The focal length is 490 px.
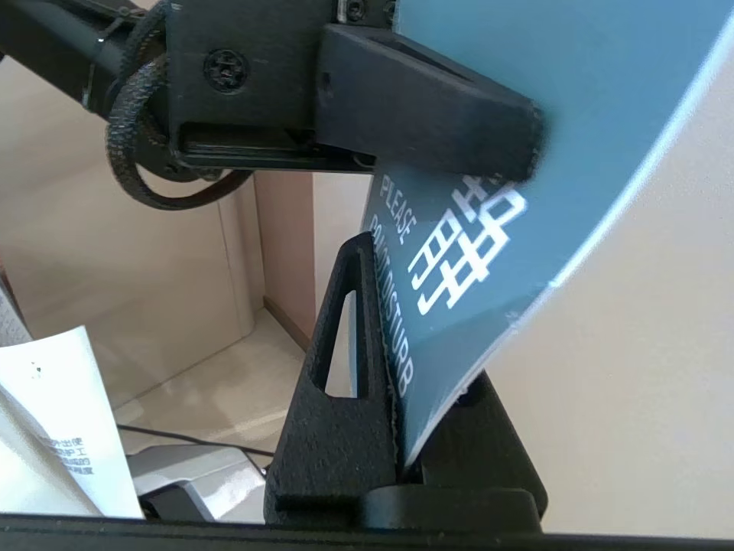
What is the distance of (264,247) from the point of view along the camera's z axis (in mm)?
1145

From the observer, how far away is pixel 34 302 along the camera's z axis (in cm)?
77.7

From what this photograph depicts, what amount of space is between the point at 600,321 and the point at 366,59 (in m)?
0.418

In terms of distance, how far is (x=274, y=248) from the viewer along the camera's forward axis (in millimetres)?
1098

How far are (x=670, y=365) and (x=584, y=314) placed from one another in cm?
7.7

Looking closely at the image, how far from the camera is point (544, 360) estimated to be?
529 millimetres

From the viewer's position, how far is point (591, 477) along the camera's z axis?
563 millimetres

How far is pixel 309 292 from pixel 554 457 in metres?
0.601

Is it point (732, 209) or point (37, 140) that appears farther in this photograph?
point (37, 140)

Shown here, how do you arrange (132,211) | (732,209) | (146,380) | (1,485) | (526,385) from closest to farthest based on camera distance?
(1,485) < (732,209) < (526,385) < (132,211) < (146,380)

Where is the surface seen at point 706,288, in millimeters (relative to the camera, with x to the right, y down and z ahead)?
(246, 9, 372)

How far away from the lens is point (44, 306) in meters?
0.792

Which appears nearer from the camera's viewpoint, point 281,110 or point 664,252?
point 281,110

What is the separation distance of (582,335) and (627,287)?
7.5 centimetres

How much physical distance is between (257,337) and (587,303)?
86.8 cm

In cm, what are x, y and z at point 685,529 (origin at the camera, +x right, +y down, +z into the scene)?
(30.3, 24.3, 48.5)

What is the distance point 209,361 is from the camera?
1144 millimetres

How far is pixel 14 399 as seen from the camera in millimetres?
227

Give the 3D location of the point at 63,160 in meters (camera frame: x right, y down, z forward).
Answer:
(-0.460, -0.174, 0.711)

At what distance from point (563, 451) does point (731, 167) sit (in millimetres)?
369

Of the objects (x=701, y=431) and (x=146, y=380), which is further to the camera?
(x=146, y=380)

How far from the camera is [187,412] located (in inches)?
42.03

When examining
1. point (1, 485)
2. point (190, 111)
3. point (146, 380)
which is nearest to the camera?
point (190, 111)
